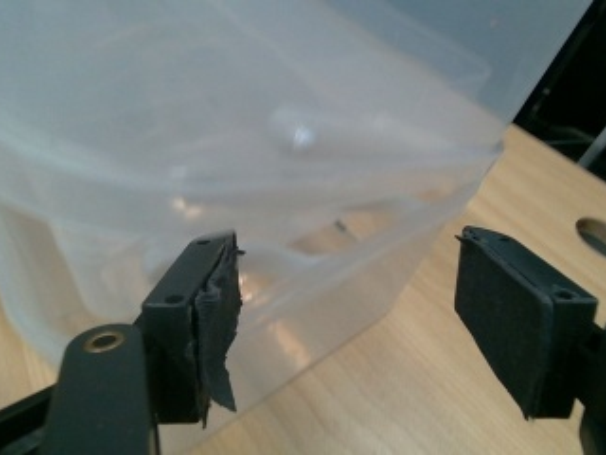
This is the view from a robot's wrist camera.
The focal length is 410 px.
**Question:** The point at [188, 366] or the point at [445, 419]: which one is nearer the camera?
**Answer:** The point at [188, 366]

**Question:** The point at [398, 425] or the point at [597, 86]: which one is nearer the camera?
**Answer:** The point at [398, 425]

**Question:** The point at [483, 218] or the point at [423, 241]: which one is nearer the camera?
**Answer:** The point at [423, 241]

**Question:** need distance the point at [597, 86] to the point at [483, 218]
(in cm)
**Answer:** 182.6 cm

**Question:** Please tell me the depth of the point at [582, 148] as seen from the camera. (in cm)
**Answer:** 171.7 cm

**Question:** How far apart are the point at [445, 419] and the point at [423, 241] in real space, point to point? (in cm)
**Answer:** 9.2 cm

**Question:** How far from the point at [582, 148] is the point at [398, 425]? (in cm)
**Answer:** 195.3 cm

